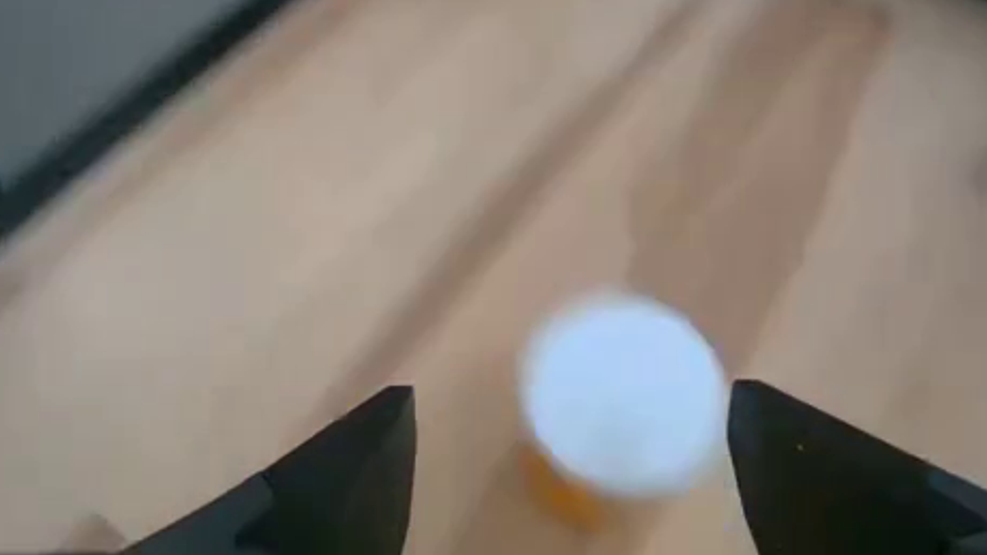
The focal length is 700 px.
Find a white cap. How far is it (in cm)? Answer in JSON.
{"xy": [624, 378], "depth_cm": 15.4}
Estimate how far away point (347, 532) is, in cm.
7.9
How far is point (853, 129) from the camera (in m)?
0.273
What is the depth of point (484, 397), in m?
0.220
